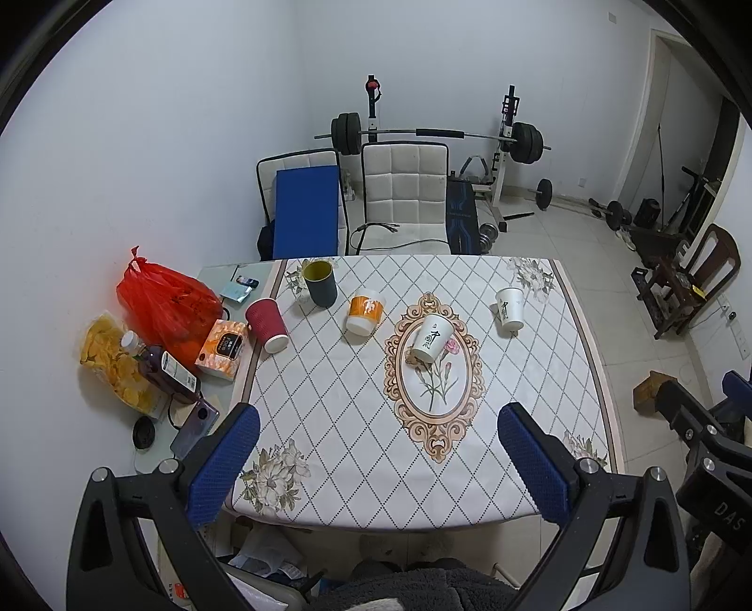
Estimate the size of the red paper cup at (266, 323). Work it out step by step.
True size ≈ 13.0 cm
Opposite edges: (257, 300), (277, 352)
Size in pixels = √((277 − 257)² + (352 − 300)²) = 56 px
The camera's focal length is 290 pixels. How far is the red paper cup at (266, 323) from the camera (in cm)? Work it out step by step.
Depth = focal length × true size ÷ size in pixels = 290 × 13.0 ÷ 56 = 67.3 cm
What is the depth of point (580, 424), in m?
0.496
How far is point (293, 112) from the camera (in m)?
1.445
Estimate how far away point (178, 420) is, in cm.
54.4
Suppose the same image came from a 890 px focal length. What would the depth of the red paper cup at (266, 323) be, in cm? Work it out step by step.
Depth = focal length × true size ÷ size in pixels = 890 × 13.0 ÷ 56 = 206.6 cm
